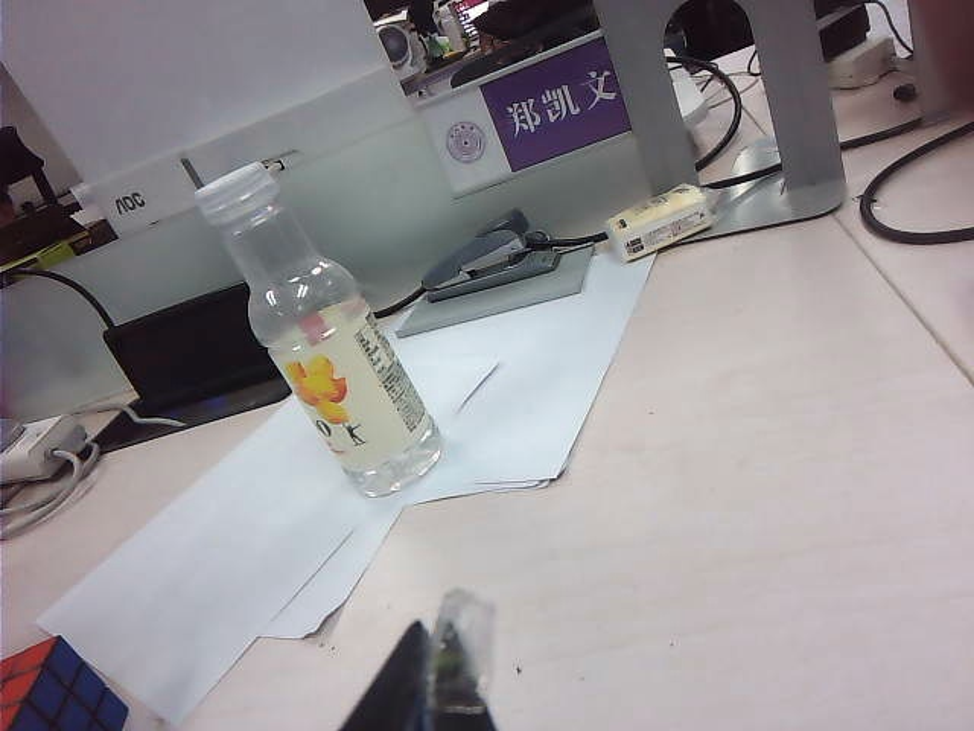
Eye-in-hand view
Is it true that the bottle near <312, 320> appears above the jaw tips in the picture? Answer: yes
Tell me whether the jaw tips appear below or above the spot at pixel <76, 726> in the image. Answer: above
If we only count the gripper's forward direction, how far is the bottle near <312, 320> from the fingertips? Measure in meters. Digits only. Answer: 0.269
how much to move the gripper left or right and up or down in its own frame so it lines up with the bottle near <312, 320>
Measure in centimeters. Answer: 9.6 to the left and 9.5 down
